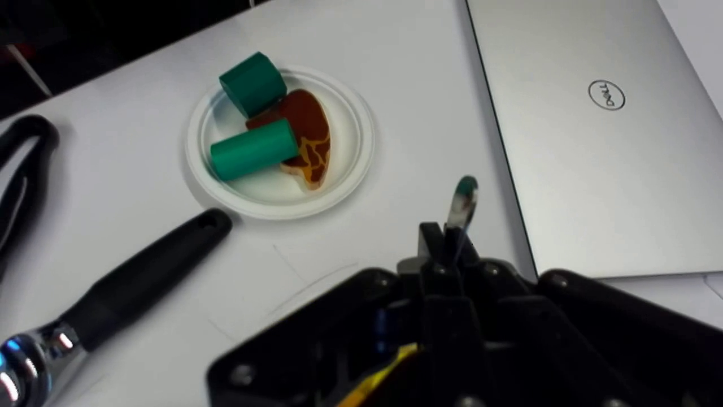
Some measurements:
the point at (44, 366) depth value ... 236mm
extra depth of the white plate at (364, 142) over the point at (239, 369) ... 263mm
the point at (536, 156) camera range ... 365mm
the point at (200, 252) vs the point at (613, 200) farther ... the point at (613, 200)
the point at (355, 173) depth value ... 335mm
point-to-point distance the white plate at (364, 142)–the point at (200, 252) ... 155mm
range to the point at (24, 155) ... 319mm
